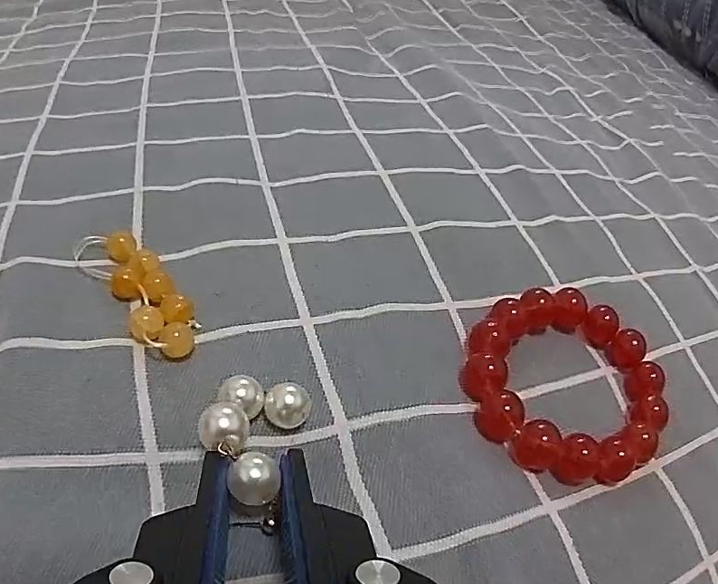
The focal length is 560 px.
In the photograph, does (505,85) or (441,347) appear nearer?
(441,347)

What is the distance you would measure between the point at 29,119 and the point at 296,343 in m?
0.184

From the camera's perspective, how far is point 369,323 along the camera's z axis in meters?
0.169

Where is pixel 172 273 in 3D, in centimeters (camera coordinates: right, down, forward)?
(-5.9, -0.6, 16.9)

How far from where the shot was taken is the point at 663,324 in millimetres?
202

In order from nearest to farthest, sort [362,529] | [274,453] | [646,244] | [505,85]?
[362,529] < [274,453] < [646,244] < [505,85]

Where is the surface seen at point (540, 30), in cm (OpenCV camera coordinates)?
(18.9, -25.7, 48.8)

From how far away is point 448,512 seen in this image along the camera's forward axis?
128 millimetres

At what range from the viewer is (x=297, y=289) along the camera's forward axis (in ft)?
0.572

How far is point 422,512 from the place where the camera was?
4.99 inches

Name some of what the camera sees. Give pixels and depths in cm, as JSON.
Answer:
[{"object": "bed", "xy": [256, 63], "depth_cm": 30.1}, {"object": "pearl earring", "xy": [223, 426], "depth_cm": 12.6}]

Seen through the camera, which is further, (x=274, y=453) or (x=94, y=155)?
(x=94, y=155)

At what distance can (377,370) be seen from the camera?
0.513ft

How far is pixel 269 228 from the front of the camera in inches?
7.62

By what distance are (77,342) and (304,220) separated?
9.2 centimetres

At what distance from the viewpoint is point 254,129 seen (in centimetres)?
24.4

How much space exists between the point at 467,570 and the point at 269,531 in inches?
1.90

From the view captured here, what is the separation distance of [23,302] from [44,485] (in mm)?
65
